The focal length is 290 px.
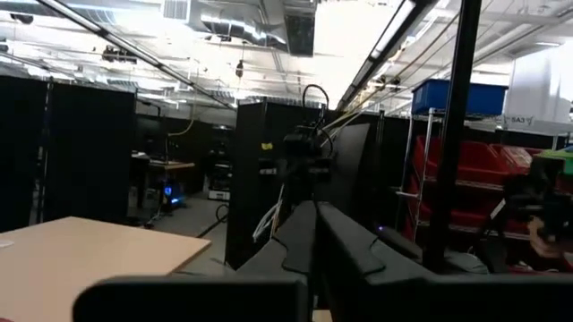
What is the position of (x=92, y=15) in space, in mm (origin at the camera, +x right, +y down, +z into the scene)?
(-2413, -1823, 3522)

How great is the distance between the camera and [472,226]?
204.2cm

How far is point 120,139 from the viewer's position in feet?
10.222

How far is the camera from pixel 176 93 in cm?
488.8

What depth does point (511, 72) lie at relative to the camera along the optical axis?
3.394 m

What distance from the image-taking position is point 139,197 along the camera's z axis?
14.311 feet

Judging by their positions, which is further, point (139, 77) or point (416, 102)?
point (139, 77)

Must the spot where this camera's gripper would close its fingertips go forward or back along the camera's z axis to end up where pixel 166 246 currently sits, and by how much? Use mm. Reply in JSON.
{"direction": "forward", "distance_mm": 1072}

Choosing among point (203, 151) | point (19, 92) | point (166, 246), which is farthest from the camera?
point (203, 151)

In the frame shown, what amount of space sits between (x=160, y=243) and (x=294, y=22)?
2911mm

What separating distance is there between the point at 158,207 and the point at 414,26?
4.144m

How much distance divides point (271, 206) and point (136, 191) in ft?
9.201

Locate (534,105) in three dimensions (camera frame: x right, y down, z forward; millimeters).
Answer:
(2733, -646, 3199)

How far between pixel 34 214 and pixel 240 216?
6.990ft

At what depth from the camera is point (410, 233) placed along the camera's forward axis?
7.274 ft

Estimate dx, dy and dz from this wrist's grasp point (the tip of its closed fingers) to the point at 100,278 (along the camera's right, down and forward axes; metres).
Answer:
(-0.577, 0.326, 0.753)

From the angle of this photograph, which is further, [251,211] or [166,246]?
[251,211]

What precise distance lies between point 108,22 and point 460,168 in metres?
4.320

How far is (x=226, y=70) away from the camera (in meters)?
4.752

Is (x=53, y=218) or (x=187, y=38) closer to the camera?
(x=53, y=218)

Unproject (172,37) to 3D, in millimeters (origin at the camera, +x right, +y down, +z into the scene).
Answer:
(-1609, -1749, 3970)

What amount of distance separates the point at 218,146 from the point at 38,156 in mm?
2794

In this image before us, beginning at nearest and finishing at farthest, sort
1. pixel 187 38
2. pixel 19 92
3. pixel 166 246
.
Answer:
pixel 166 246 → pixel 19 92 → pixel 187 38

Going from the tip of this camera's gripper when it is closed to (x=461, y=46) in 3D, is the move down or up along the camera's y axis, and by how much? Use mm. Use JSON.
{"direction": "up", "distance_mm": 302}

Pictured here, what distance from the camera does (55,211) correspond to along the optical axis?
2.972 meters

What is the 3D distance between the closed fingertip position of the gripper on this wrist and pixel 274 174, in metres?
0.607

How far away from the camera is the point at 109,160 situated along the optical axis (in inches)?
121.70
